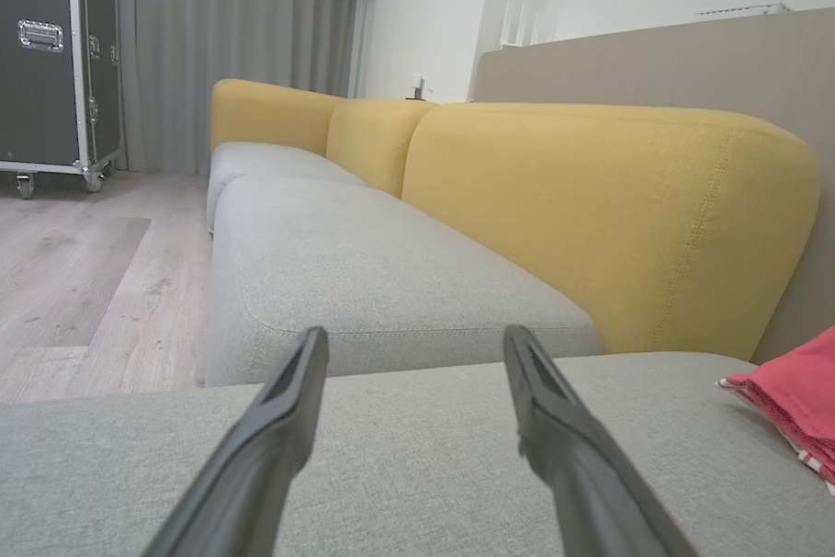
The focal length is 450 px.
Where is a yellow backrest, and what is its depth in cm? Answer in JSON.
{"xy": [647, 203], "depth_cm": 69.4}
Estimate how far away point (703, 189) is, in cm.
63.3
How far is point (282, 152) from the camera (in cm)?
211.9
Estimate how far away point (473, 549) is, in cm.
21.0
